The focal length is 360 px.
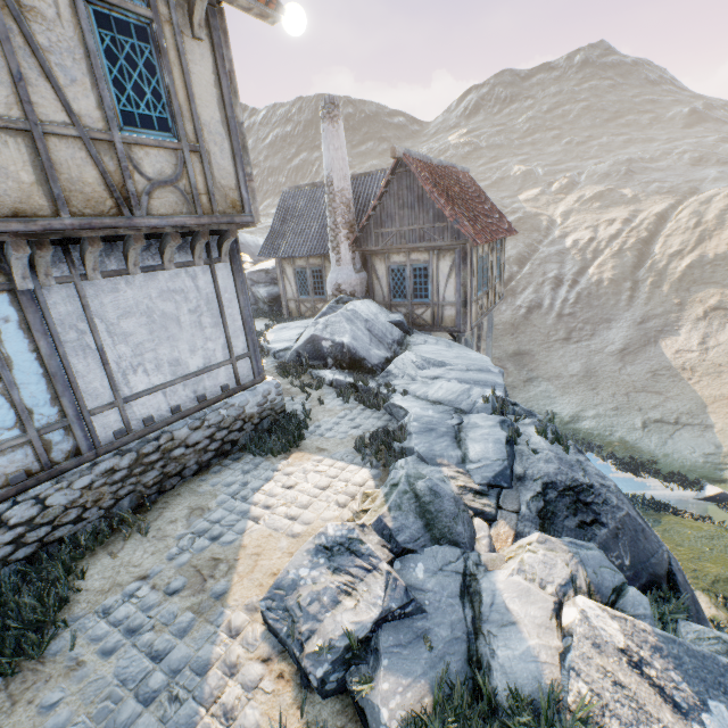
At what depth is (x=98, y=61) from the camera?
4.19 metres

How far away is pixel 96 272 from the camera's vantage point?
489 cm

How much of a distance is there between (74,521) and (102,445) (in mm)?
1022

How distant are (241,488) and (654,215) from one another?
168 feet

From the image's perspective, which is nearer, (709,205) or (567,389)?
(567,389)

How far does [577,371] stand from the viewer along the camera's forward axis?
28484 mm

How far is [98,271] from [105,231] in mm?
628

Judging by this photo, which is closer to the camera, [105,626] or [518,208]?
[105,626]

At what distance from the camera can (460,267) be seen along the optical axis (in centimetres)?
1228

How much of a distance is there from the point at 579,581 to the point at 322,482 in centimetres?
357

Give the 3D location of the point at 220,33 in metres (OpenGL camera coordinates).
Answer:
(-2.09, 4.81, -5.29)

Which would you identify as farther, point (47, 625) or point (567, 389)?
point (567, 389)

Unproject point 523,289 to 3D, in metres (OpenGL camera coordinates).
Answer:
(16.34, 7.62, -37.22)

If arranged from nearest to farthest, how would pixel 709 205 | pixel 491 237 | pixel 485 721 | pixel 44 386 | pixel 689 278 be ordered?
1. pixel 485 721
2. pixel 44 386
3. pixel 491 237
4. pixel 689 278
5. pixel 709 205

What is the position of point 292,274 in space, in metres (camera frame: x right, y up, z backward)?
(-3.28, 4.12, -16.81)

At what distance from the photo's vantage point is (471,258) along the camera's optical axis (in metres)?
12.3

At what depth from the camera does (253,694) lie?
10.4 ft

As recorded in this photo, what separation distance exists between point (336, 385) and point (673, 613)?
7113mm

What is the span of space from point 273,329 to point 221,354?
330 inches

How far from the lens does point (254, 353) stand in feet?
23.7

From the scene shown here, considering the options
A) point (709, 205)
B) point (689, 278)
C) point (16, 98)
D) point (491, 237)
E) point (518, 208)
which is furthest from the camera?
point (518, 208)

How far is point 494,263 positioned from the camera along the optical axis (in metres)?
15.5

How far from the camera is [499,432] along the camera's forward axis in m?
6.15
